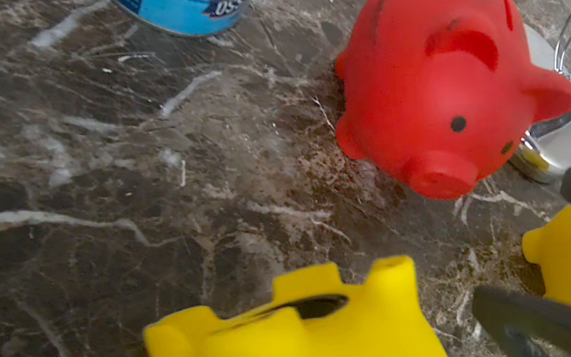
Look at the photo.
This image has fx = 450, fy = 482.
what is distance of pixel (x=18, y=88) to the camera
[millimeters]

The depth is 210 millimeters.

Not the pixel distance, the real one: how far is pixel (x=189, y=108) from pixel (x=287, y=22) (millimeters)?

It's about 91 millimeters.

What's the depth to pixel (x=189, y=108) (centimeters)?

24.0 centimeters or so.

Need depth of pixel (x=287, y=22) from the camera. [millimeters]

I'd say 291 millimeters.

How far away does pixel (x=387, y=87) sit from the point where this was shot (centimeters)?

I'd say 21.7 centimeters.

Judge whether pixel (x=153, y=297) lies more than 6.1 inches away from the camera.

Yes.

